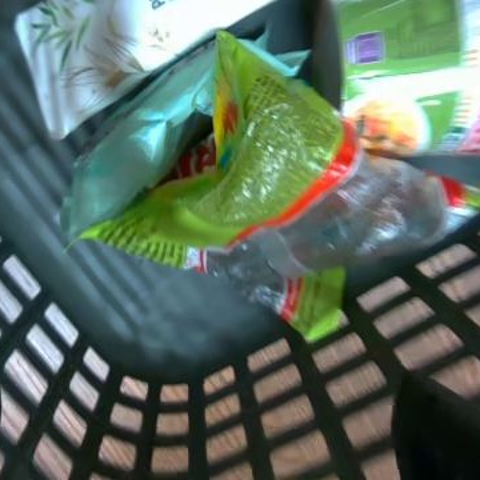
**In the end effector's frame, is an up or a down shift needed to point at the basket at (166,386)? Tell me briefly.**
Go down.

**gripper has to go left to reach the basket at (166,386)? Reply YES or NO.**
YES.

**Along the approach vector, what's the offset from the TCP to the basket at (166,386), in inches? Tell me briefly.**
Around 5.2 inches to go.

